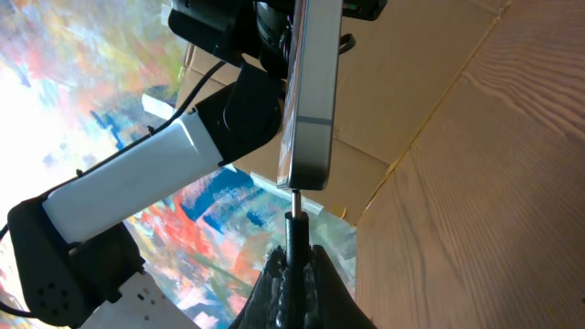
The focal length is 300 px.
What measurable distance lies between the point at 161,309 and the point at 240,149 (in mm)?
217

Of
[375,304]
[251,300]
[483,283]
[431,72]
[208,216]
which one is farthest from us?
[208,216]

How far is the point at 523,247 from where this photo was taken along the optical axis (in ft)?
0.94

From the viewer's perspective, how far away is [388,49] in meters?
0.65

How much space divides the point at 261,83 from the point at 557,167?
0.30 metres

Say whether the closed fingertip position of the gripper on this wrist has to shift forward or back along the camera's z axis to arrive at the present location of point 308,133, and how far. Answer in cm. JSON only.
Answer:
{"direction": "back", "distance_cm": 2.6}

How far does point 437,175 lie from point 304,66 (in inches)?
20.45

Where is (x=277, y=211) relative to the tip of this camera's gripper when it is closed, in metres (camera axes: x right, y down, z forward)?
(-0.038, 0.116, 0.832)

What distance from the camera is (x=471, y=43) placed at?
603 mm

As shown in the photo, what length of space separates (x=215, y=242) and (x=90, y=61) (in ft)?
2.26

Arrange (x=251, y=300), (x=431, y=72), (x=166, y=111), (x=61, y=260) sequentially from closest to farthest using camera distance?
(x=251, y=300)
(x=61, y=260)
(x=431, y=72)
(x=166, y=111)

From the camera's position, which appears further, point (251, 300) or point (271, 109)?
point (271, 109)

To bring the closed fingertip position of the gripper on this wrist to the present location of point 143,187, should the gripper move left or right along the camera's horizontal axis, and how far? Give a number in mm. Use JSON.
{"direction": "left", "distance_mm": 127}

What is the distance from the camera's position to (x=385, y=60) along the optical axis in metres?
0.66

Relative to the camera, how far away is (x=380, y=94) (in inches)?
27.35

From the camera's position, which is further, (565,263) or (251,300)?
(565,263)

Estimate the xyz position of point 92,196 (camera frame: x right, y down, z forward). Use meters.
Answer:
(-0.175, 0.030, 0.262)

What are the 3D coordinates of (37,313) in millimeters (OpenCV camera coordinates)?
(-225, 134, 262)

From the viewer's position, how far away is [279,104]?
0.24 metres

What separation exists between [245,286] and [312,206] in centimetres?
45.8

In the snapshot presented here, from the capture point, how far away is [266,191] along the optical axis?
35.71 inches

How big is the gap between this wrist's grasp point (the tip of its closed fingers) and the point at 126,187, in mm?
218

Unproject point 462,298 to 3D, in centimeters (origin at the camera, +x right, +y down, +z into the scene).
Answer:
(19.4, 15.2, 33.1)

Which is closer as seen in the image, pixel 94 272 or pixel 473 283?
pixel 94 272

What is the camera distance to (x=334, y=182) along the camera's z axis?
0.83m

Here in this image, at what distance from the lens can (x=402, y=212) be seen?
1.925 feet

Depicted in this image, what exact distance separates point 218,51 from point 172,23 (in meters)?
0.04
